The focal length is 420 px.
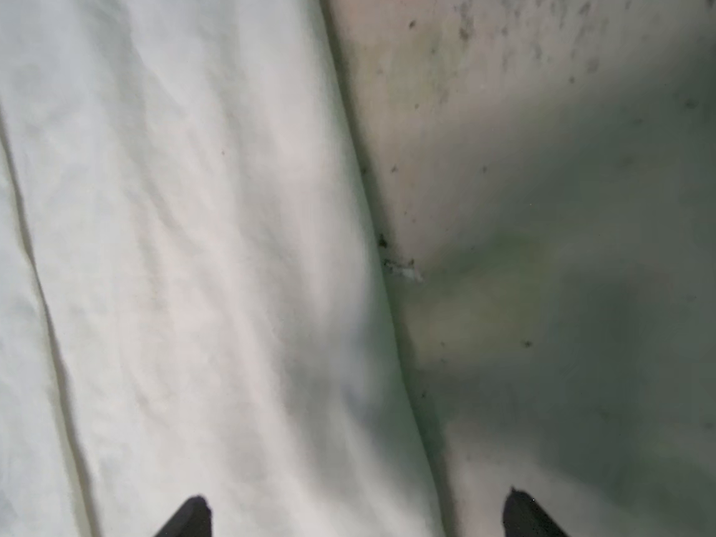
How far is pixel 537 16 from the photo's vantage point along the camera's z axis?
0.10 metres

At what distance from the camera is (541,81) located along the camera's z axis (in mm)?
103

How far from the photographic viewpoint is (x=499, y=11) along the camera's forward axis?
0.347 ft

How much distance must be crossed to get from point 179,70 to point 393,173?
0.08 metres

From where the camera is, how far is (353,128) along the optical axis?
0.398 feet

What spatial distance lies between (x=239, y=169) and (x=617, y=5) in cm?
10.6

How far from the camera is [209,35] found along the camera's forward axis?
13.4cm

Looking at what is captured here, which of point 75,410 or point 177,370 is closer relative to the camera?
point 177,370

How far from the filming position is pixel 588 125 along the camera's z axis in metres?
0.10

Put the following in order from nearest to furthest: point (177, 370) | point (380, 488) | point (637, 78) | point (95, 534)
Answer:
1. point (637, 78)
2. point (380, 488)
3. point (177, 370)
4. point (95, 534)

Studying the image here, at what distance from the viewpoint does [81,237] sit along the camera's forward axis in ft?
0.53

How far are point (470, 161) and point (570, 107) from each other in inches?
0.98

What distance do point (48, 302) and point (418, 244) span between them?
0.523 feet

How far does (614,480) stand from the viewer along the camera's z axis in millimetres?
103

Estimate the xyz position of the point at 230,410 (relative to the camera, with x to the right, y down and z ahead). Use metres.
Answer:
(-0.043, 0.045, 0.141)

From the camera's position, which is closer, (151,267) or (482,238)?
(482,238)

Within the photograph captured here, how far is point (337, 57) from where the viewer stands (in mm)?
121

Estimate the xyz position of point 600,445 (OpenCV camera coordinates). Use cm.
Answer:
(5.9, 4.0, 10.3)

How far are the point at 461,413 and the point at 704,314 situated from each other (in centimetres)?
6.0

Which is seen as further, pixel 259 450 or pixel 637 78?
pixel 259 450

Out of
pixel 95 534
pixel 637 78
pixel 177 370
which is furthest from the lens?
pixel 95 534

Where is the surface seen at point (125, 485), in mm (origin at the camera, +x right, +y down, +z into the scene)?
(-91, 79, 161)

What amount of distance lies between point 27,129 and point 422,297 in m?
0.17
